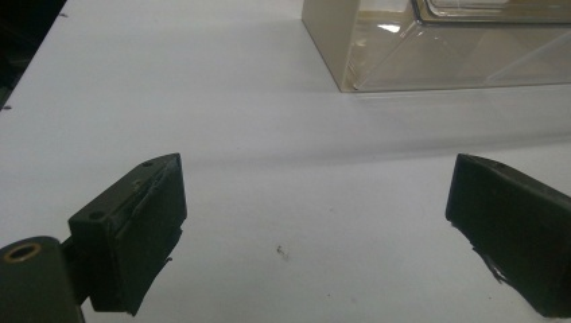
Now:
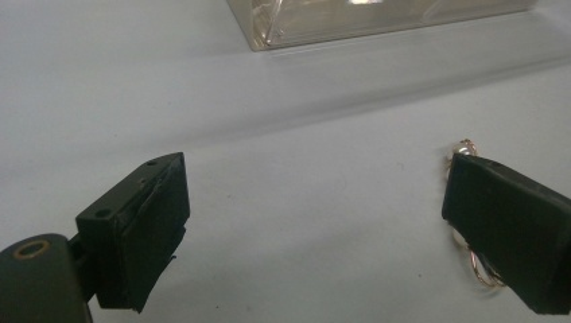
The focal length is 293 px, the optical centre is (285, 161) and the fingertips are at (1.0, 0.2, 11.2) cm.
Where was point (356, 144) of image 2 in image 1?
[430, 182]
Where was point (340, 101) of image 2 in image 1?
[414, 144]
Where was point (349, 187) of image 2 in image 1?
[426, 217]
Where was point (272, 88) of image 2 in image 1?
[358, 125]
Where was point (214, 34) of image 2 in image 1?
[309, 74]
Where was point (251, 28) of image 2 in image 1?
[344, 74]
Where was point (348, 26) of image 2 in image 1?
[422, 80]
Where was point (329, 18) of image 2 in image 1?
[410, 72]
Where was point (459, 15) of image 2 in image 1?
[518, 81]
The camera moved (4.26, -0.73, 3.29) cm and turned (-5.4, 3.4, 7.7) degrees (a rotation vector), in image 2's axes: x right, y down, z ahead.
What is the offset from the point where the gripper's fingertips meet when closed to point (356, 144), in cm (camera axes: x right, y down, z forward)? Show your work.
In image 1: (430, 182)
Lens distortion: small
Corrected for the turn = (430, 182) rotated by (5.4, -3.4, -7.7) degrees = (409, 136)
Parallax in x = 409 − 356 = 53 px
Pixels from centre = 409 − 285 = 124 px
Depth = (focal length × move right − pixels from centre × move ahead) ÷ parallax = (293 × 4.26 − 124 × 3.29) ÷ 53 = (1248.18 − 407.96) ÷ 53 = 840.22 ÷ 53 = 15.9 cm
Right of the camera = (x − centre x) × depth ÷ focal length = (356 − 285) × 15.9 ÷ 293 = 3.9 cm
Down from the camera = (y − centre y) × depth ÷ focal length = (144 − 161) × 15.9 ÷ 293 = -0.9 cm
From the fingertips = (right, down, depth) − fingertips = (3.9, -0.9, 15.9) − (1.0, 0.2, 11.2) = (2.9, -1.1, 4.7) cm
Between the fingers? no
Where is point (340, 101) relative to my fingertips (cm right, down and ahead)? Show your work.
In image 1: (414, 144)
Lens distortion: small
Corrected for the turn = (414, 144) rotated by (5.4, -3.4, -7.7) degrees = (390, 101)
Parallax in x = 390 − 340 = 50 px
Pixels from centre = 390 − 285 = 105 px
Depth = (focal length × move right − pixels from centre × move ahead) ÷ parallax = (293 × 4.26 − 105 × 3.29) ÷ 50 = (1248.18 − 345.45) ÷ 50 = 902.73 ÷ 50 = 18.1 cm
Right of the camera = (x − centre x) × depth ÷ focal length = (340 − 285) × 18.1 ÷ 293 = 3.4 cm
Down from the camera = (y − centre y) × depth ÷ focal length = (101 − 161) × 18.1 ÷ 293 = -3.7 cm
From the fingertips = (right, down, depth) − fingertips = (3.4, -3.7, 18.1) − (1.0, 0.2, 11.2) = (2.4, -3.9, 6.9) cm
Between the fingers? no
